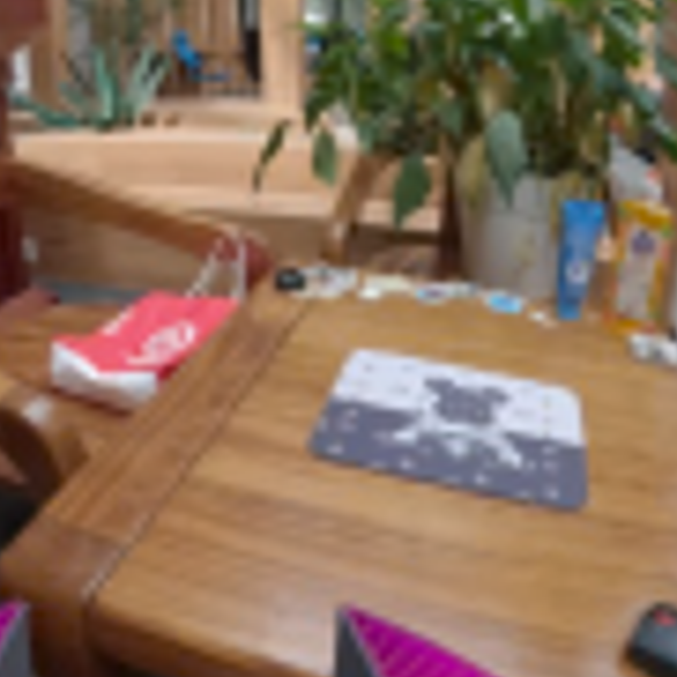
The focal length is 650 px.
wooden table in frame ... Yes.
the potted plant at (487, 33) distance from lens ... 1.147m.
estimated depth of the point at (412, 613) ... 0.405m.
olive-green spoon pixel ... No olive-green spoon in view.
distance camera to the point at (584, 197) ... 1.200m.
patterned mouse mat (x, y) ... (457, 427)
